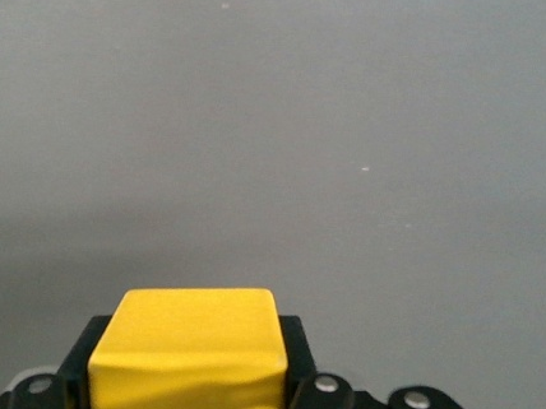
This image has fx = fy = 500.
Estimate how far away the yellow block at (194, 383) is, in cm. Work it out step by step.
True size ≈ 4.8 cm
Edge pixels: (91, 383), (283, 383)
Size in pixels = 283 - 91 = 192 px
Distance = focal length * true size / size in pixels = 500 * 4.8 / 192 = 12.5 cm
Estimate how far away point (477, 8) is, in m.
0.508
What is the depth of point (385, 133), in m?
0.541
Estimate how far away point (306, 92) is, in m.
0.532
